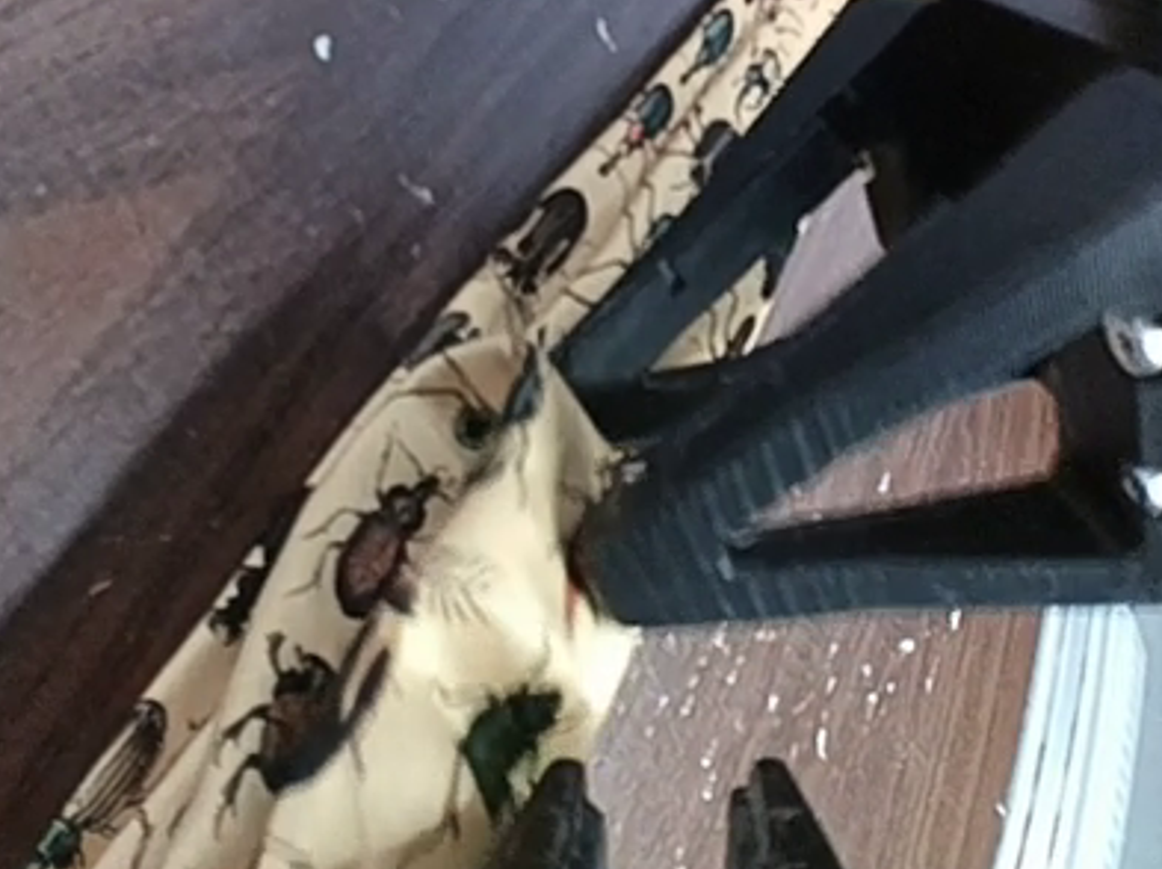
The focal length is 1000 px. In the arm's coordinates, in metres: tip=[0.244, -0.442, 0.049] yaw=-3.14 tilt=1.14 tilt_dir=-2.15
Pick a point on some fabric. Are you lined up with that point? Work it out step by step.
Fabric: at (300, 796)
Going straight down, the gripper lands at: (426, 776)
Gap right in the picture ≈ -0.030 m
Gap up in the picture ≈ -0.001 m
Picture right, in the arm's axes = (cos(yaw), sin(yaw)) = (cos(-3.14), sin(-3.14)) = (-1.000, -0.002)
Picture up, in the arm's axes = (-sin(yaw), cos(yaw)) = (0.002, -1.000)
Move = gap right × picture right + gap up × picture up = -0.030 × (-1.000, -0.002) + (-0.001) × (0.002, -1.000) = (0.030, 0.001) m
Goal = tip + move = (0.244, -0.442) + (0.030, 0.001) = (0.274, -0.441) m
Length of the move = √(0.030² + 0.001²) = 0.030 m
Lined up (within 0.02 m)? 0.030 ≥ 0.02, so no
